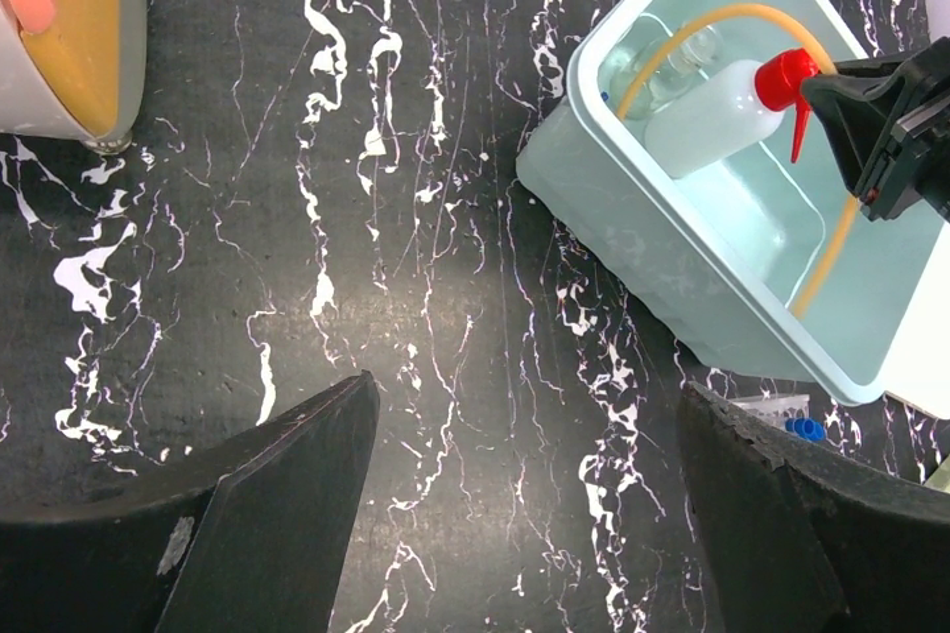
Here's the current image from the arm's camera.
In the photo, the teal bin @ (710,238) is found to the right of the gripper.
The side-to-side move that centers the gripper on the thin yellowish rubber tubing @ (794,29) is 16.5 cm to the right.
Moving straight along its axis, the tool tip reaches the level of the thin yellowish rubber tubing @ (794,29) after 28.0 cm.
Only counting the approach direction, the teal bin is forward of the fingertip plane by 15.9 cm.
